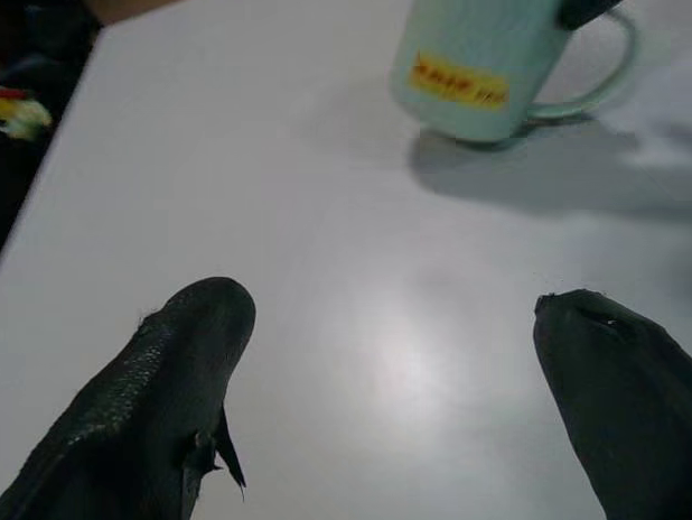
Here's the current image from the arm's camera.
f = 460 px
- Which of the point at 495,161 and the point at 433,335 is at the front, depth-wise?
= point at 433,335
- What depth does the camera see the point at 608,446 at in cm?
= 7.6
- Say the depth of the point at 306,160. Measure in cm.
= 28.8
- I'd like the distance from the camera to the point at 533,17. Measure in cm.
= 18.6
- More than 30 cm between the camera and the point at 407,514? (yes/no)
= No.
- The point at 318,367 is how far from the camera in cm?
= 21.2
